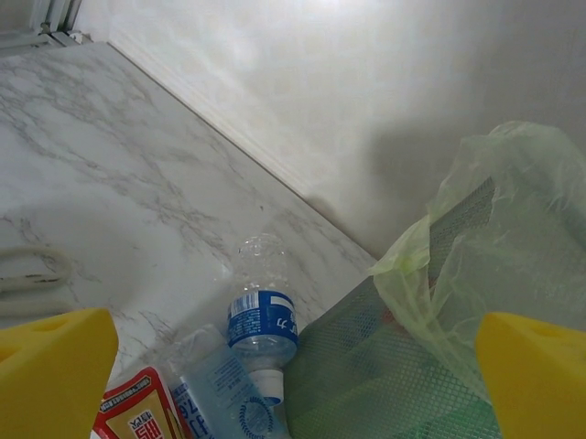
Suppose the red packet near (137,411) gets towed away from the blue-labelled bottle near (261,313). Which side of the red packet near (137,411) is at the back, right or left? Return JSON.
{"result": "right"}

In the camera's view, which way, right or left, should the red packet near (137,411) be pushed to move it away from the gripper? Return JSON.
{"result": "left"}

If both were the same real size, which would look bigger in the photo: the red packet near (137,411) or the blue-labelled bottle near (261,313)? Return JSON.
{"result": "the red packet"}

